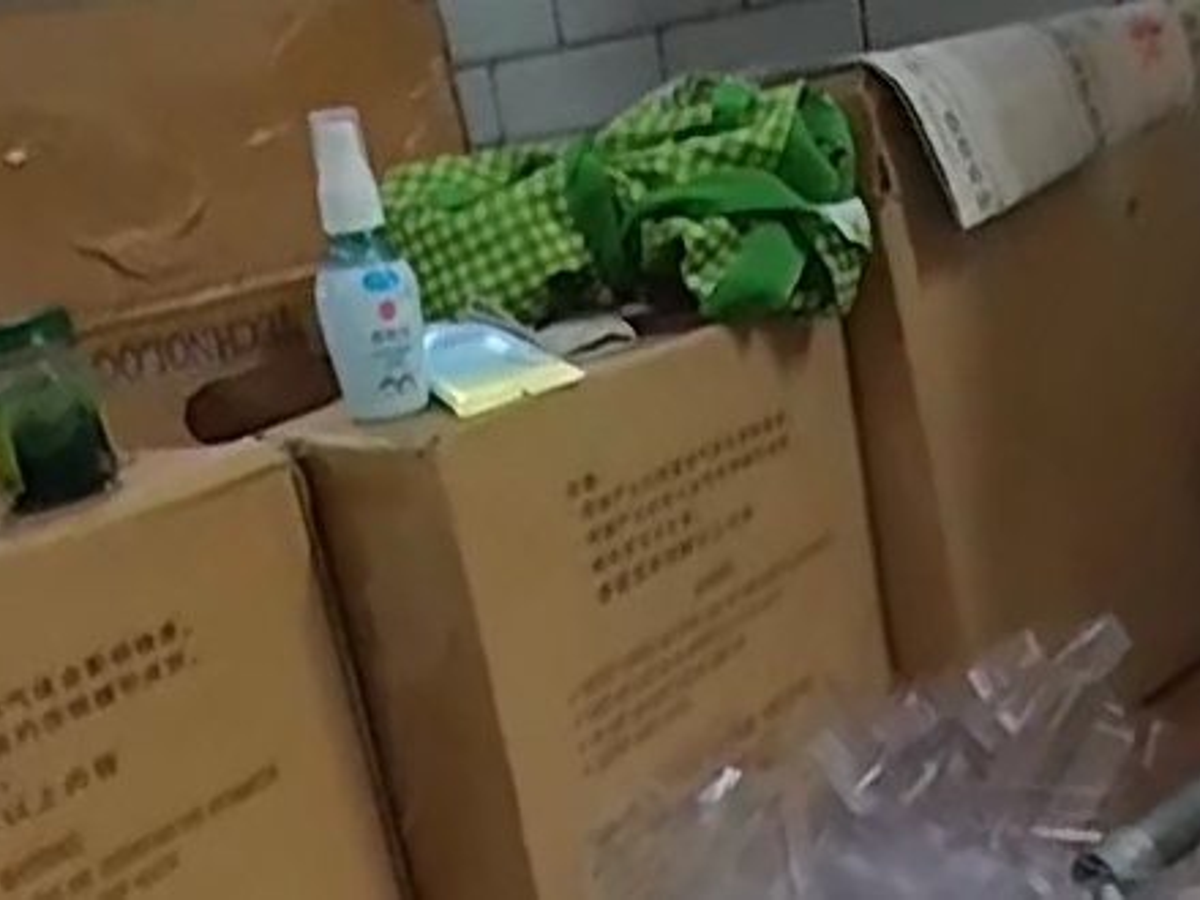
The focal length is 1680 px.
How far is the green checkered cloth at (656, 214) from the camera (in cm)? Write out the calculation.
Opposite edges: (386, 229), (858, 189)
Physical size ≈ 21.7 cm
Apparent size = √((858 − 386)² + (229 − 189)²) = 474 px
Depth = focal length × physical size ÷ apparent size = 1680 × 21.7 ÷ 474 = 76.9 cm
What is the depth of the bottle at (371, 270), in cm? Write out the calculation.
Opposite edges: (337, 107), (390, 419)
Physical size ≈ 12.4 cm
Apparent size = √((390 − 337)² + (419 − 107)²) = 316 px
Depth = focal length × physical size ÷ apparent size = 1680 × 12.4 ÷ 316 = 65.9 cm
